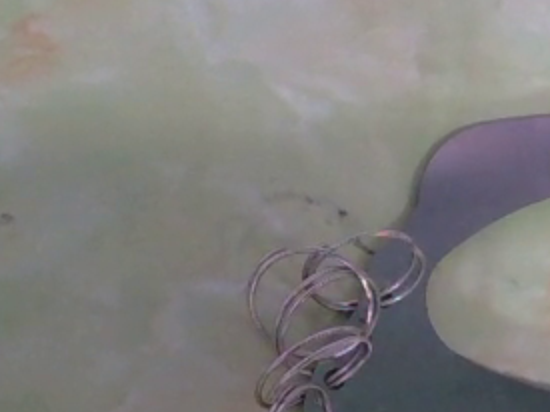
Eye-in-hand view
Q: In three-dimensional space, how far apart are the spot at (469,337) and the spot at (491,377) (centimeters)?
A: 1.0 cm.
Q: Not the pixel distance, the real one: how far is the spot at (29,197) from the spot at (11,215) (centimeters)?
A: 0.5 cm.
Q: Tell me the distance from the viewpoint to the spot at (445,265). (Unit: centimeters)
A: 16.8 cm.
